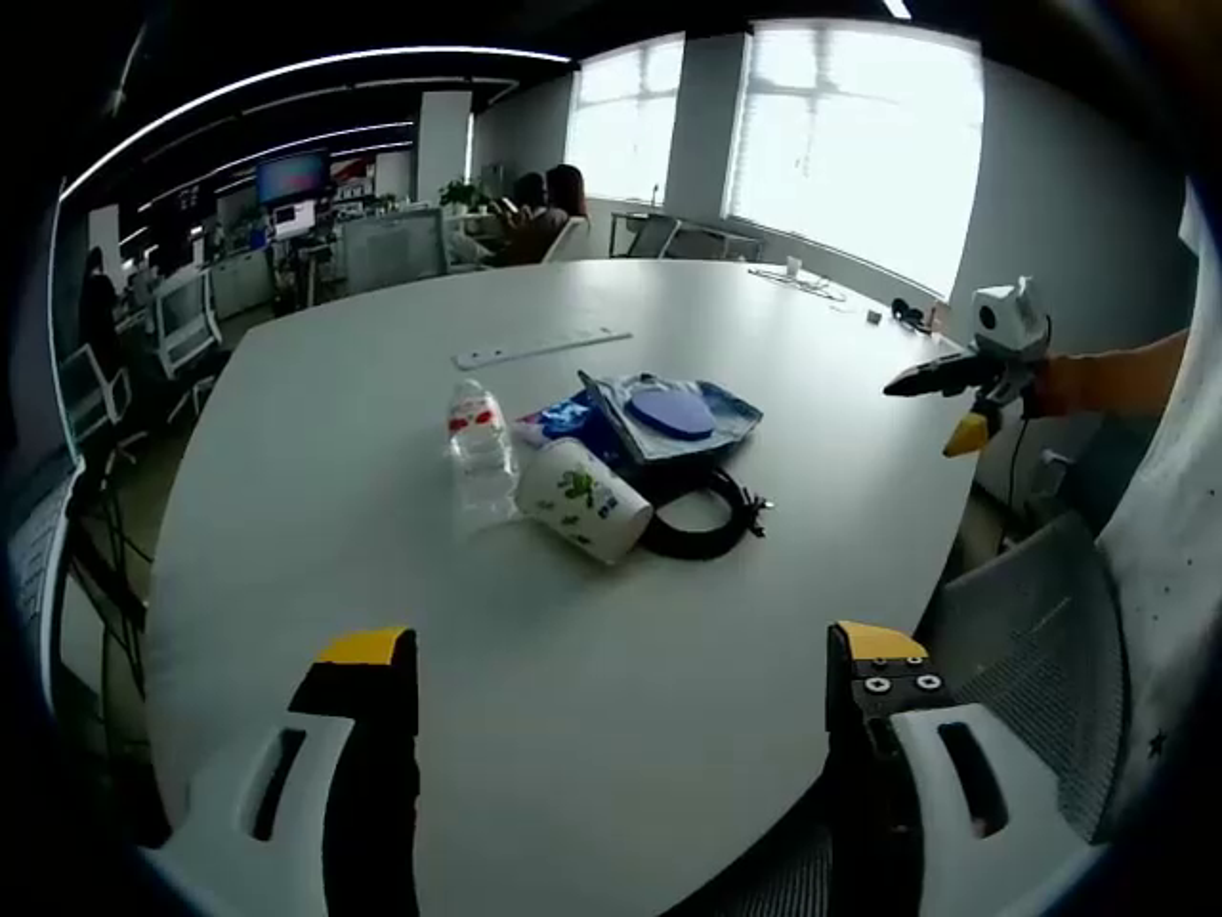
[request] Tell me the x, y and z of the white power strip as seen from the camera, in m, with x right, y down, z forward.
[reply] (-0.049, -0.201, 0.647)
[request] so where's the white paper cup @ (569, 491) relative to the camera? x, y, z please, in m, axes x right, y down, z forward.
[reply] (-0.036, 0.024, 0.271)
